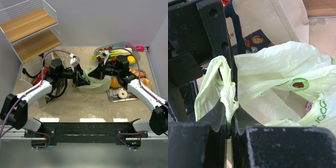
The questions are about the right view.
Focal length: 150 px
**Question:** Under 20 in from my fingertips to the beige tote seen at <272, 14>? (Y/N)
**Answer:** Y

